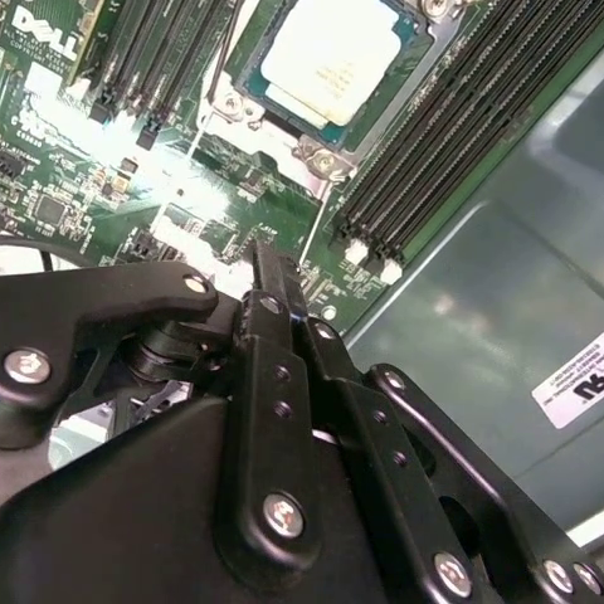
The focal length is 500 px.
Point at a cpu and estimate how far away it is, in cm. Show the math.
Position in the image: (334, 57)
Opposite edges: (283, 23), (379, 83)
Span in pixels = √((379 - 283)² + (83 - 23)²) = 113 px
True span ≈ 4.4 cm
Depth = focal length · true span / span in pixels = 500 · 4.4 / 113 = 19.5 cm
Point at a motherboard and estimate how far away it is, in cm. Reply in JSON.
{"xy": [20, 140], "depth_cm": 22.0}
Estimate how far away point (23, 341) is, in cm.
7.2
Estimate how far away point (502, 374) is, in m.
0.170
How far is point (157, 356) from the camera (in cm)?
10.9
